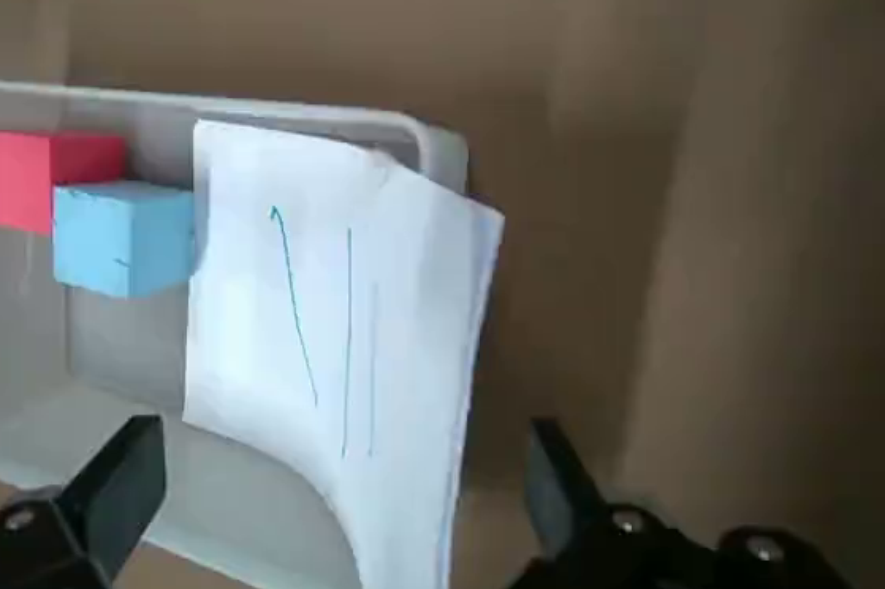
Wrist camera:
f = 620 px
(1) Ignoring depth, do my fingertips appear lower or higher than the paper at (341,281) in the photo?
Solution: In the photo, the fingertips appear lower than the paper at (341,281).
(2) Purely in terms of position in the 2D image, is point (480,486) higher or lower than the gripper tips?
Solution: In the 2D image, point (480,486) appears lower than the gripper tips.
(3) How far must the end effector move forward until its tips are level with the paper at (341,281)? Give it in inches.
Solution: Estimated 8.6in.
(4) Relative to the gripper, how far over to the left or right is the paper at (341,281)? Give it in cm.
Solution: 2.0cm to the left, more or less.
